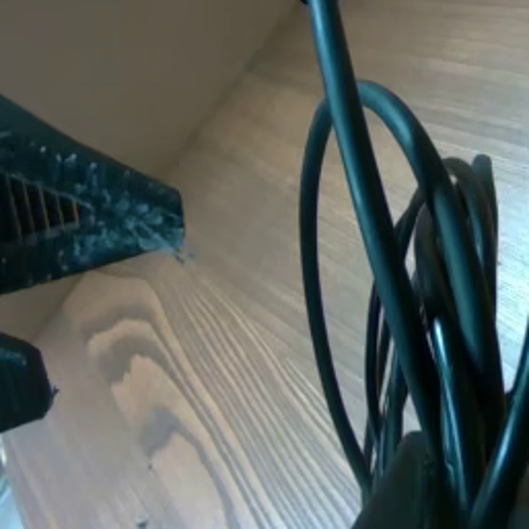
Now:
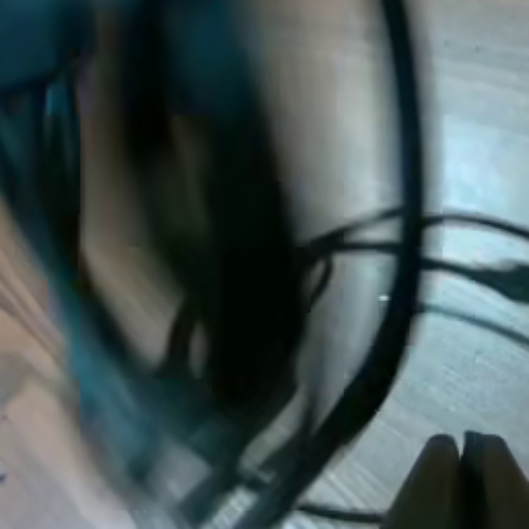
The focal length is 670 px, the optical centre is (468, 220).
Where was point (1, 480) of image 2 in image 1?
[142, 527]
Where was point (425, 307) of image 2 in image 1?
out of view
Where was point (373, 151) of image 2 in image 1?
[510, 247]
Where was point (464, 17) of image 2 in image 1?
out of view
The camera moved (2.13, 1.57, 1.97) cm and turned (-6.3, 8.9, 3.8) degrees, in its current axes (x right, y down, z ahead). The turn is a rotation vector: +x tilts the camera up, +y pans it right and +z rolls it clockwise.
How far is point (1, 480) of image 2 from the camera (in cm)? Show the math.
Match in image 1: (142, 527)
Lens distortion: too large to triangulate
Depth by eye ≈ 51.7 cm
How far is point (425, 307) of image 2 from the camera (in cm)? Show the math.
Match in image 1: out of view, so can't triangulate
Depth by eye ≈ 42.0 cm
